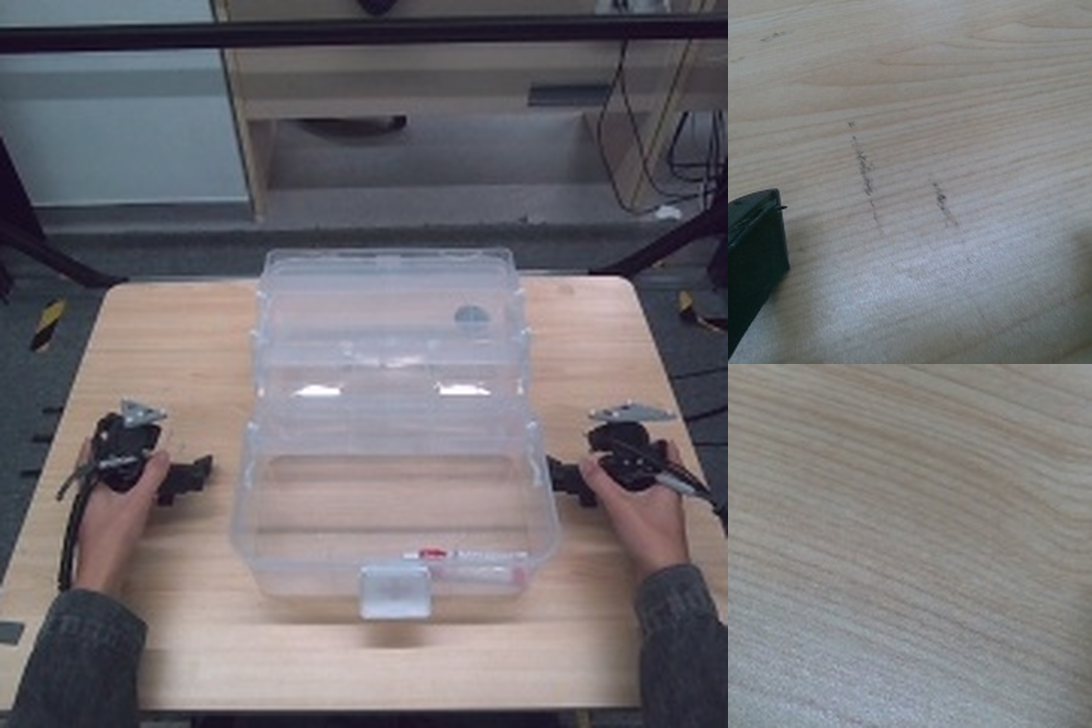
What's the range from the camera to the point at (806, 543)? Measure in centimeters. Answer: 10.8 cm
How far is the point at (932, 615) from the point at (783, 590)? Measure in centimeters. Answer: 2.9 cm
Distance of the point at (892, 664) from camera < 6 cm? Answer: no
